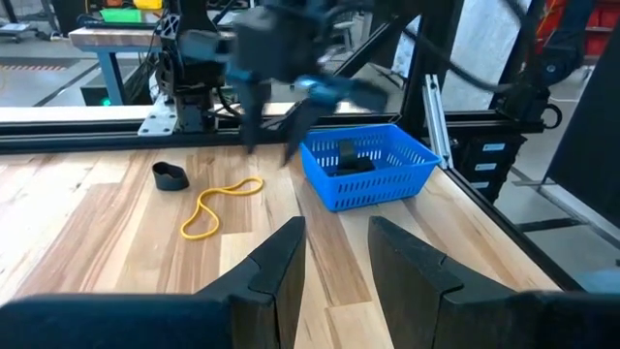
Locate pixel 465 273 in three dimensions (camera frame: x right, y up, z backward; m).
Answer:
(0.032, -0.020, -0.066)

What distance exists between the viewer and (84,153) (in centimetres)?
45.5

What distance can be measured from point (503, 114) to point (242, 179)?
51.9 cm

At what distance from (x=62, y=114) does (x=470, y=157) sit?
0.738 metres

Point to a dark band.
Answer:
(346, 162)

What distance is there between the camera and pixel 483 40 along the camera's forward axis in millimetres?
2422

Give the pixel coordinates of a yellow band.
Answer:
(202, 197)

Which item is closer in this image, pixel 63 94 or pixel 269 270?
pixel 269 270

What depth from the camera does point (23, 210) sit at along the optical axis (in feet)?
1.132

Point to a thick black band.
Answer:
(170, 174)

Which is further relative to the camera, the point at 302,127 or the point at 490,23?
the point at 490,23

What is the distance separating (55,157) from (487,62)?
276.6cm

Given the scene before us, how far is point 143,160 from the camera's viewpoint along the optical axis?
448mm

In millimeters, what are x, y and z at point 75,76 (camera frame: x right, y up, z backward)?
(-2599, 1109, -3403)

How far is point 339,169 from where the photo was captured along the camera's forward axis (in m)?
0.407

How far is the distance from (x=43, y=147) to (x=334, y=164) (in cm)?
42.1

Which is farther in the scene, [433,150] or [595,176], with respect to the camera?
[595,176]

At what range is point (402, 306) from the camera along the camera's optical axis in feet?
0.254

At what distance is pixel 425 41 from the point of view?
0.468 m

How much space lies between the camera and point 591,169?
166.9cm
